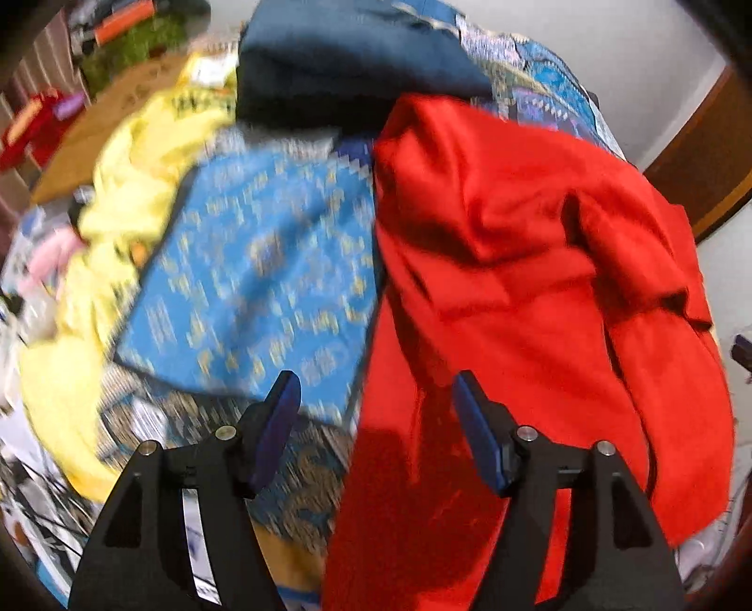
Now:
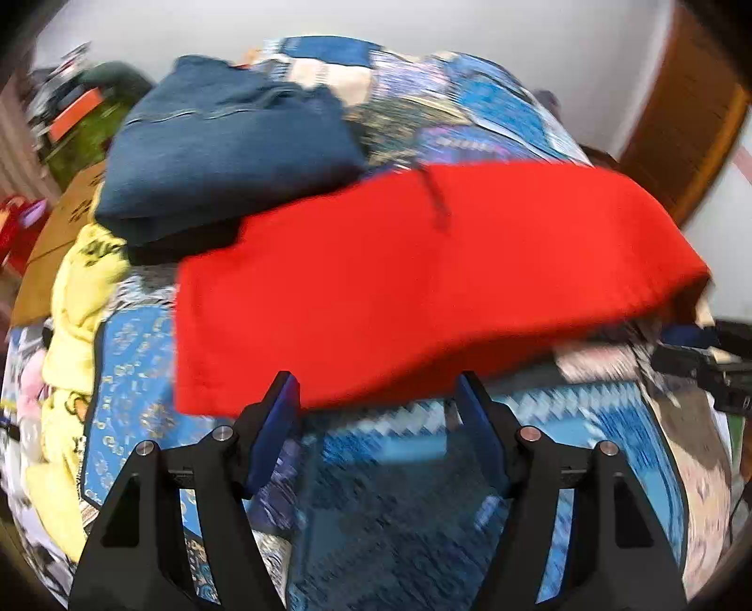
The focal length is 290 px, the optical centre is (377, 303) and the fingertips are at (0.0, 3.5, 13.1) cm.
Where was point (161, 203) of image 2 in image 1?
[324, 56]
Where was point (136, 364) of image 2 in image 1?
[244, 200]
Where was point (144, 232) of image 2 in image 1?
[281, 83]
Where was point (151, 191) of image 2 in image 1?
[320, 43]
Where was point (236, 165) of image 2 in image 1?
[405, 53]
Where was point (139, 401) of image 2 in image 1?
[243, 234]
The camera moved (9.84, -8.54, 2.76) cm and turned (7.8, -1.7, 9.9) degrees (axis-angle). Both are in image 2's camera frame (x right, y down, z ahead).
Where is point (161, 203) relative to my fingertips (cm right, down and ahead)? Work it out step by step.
Same point in image 1: (324, 56)
Lens distortion: too large to triangulate
Estimated depth ≈ 16.2 cm
Right of the camera ≈ -16.1 cm
Down from the camera ≈ -7.5 cm
From the fingertips = (right, down, depth) - fingertips = (-16.1, -7.5, 16.2) - (0.0, 3.5, 13.1) = (-16.1, -11.0, 3.1) cm
Between the fingers? no
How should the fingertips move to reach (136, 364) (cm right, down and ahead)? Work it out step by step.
Same point in image 1: (244, 200)
Lens distortion: too large to triangulate
Estimated depth ≈ 17.7 cm
Right of the camera ≈ -20.4 cm
Down from the camera ≈ 5.2 cm
From the fingertips = (right, down, depth) - fingertips = (-20.4, 5.2, 17.7) - (0.0, 3.5, 13.1) = (-20.4, 1.7, 4.6) cm
Between the fingers? no
